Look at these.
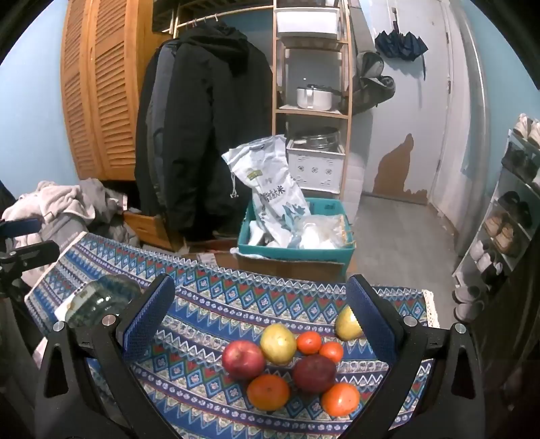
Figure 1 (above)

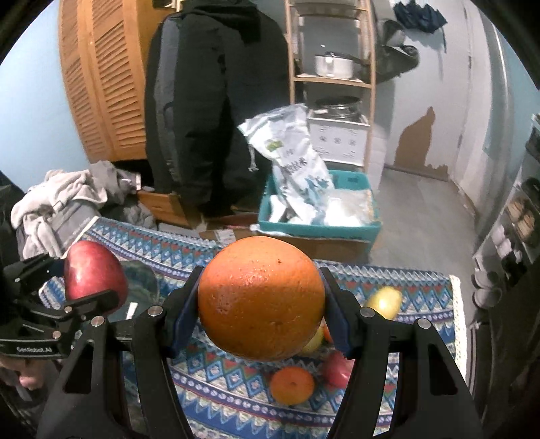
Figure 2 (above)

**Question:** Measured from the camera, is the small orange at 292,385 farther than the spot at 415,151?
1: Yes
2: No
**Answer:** 2

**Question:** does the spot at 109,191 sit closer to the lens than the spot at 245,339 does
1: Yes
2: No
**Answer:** 2

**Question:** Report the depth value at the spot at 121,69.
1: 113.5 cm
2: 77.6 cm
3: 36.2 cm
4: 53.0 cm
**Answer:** 4

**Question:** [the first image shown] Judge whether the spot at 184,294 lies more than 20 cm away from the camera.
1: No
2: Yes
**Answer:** 2

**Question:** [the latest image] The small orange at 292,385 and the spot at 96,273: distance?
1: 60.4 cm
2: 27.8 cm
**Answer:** 2

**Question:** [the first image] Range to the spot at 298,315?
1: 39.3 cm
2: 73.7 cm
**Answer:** 1

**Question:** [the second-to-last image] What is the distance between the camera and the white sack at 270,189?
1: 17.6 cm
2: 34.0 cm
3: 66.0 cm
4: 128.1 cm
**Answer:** 3

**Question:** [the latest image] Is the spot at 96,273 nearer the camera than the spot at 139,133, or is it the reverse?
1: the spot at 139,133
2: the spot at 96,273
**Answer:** 2

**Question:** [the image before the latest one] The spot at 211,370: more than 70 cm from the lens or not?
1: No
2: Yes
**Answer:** 1

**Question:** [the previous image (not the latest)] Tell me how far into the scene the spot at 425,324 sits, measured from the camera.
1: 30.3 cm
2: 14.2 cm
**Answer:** 1

